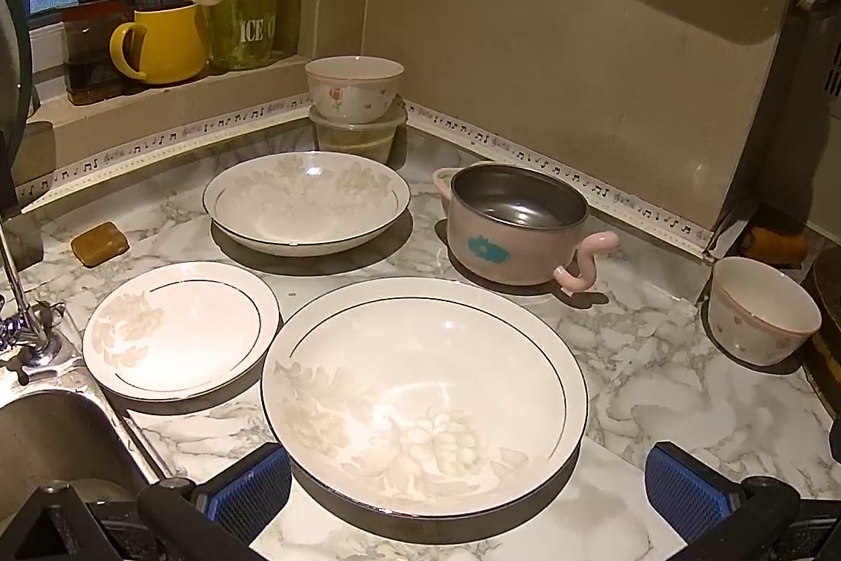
Would you say the pink pot is wider than 27 centimetres? -> Nope.
Please compare the marble counter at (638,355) and the small plate at (182,330) and say which is nearer to the camera. -> The small plate.
Pick the farther one: the flowered bowl or the pink pot. -> The flowered bowl.
Please report the distance between the lens and the large plate at (424,392). Roughly is fine. Say it as you would aloud. -> Thirty-seven centimetres.
